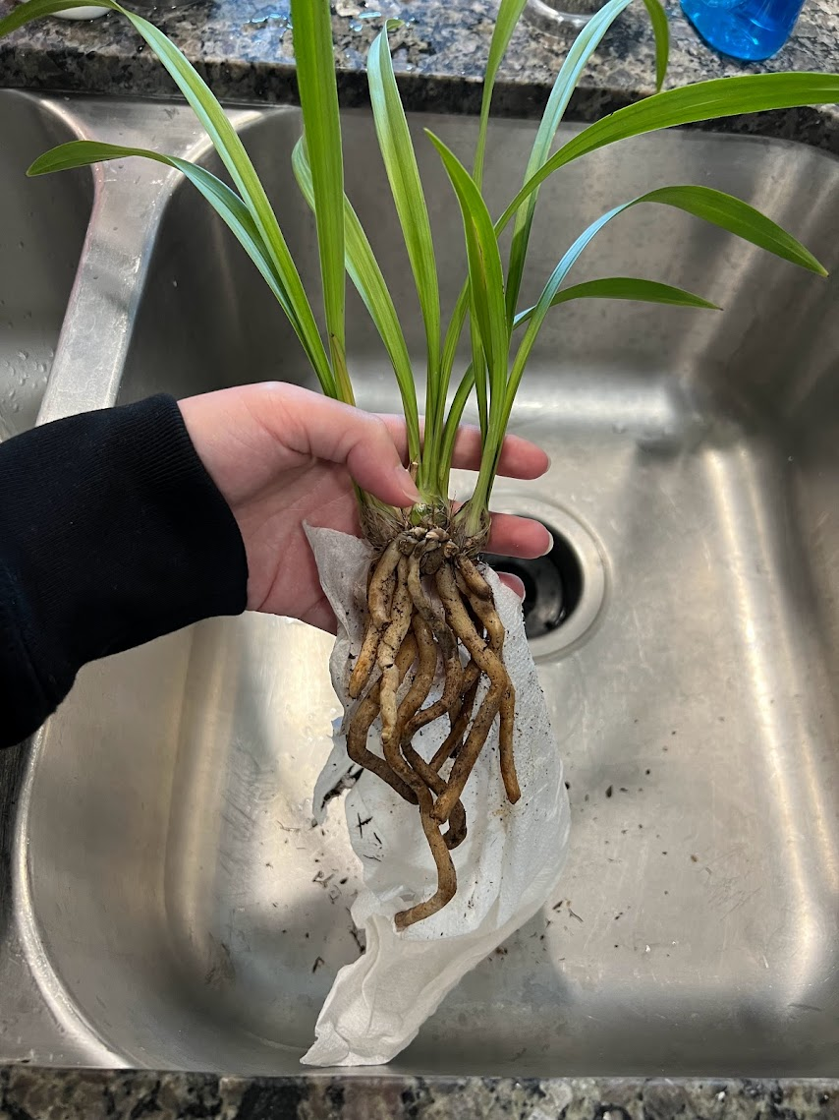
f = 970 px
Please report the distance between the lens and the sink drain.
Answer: 644 millimetres
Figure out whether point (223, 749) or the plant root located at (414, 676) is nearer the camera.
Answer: the plant root located at (414, 676)
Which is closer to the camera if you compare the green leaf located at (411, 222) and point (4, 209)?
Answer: the green leaf located at (411, 222)
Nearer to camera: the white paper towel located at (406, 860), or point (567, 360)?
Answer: the white paper towel located at (406, 860)
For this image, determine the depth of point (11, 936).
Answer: 385 millimetres
